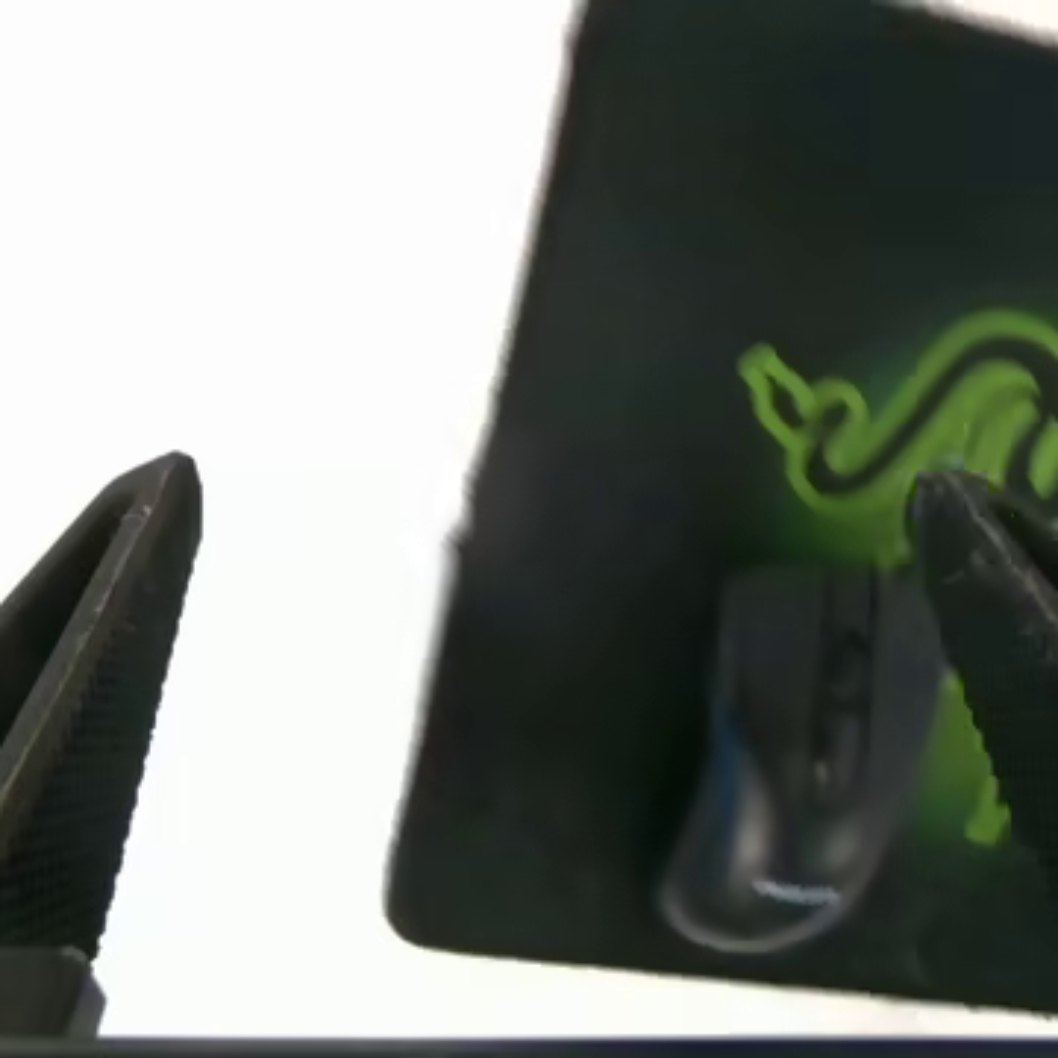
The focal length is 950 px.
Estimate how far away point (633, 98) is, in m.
0.206
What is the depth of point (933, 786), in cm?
25.7
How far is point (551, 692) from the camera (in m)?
0.238
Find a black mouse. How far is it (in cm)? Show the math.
Location: (830, 656)
Edge pixels: (709, 741), (911, 782)
Size in pixels = √((911 - 709)² + (782 - 741)²) = 206 px
Actual size ≈ 4.7 cm
Distance = focal length · actual size / size in pixels = 950 · 4.7 / 206 = 21.7 cm
